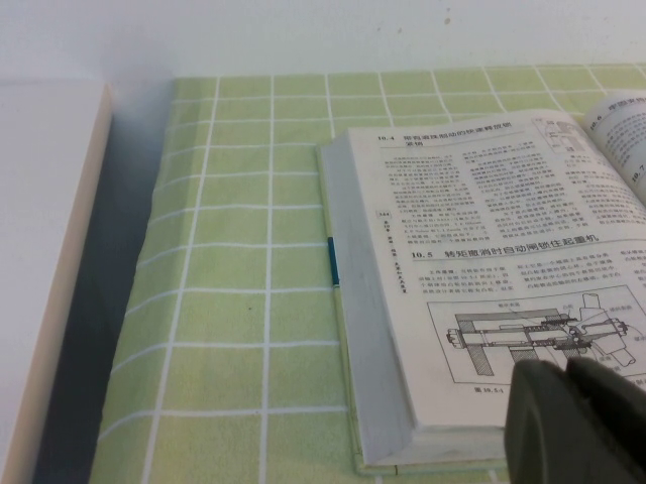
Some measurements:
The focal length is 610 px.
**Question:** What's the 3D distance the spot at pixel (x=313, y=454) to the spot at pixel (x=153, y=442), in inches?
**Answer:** 2.9

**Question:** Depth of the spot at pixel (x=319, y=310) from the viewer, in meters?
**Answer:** 0.350

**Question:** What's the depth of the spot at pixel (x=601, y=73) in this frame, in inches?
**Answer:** 23.5

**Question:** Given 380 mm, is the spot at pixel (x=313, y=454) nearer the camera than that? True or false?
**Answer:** true

